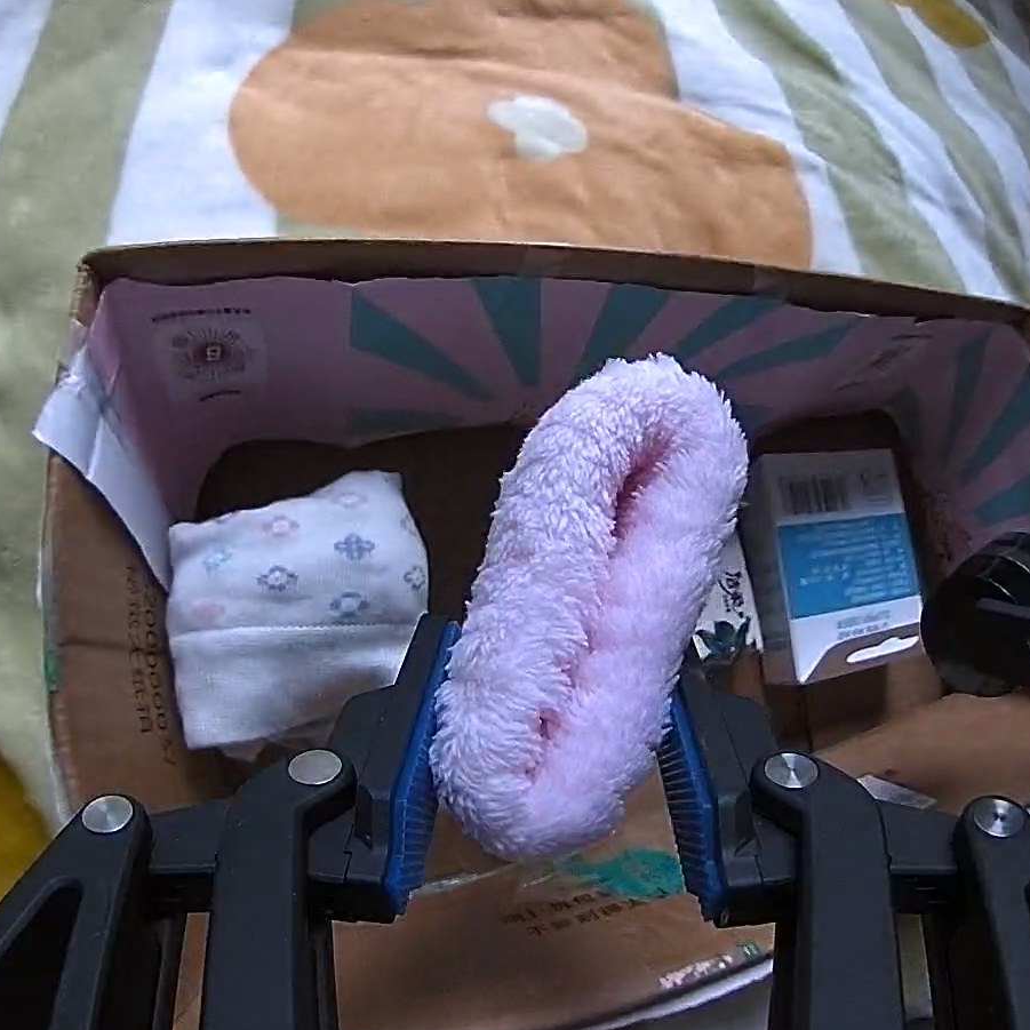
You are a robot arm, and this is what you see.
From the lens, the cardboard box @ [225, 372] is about 7 inches away.
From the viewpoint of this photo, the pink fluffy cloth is 4 inches away.
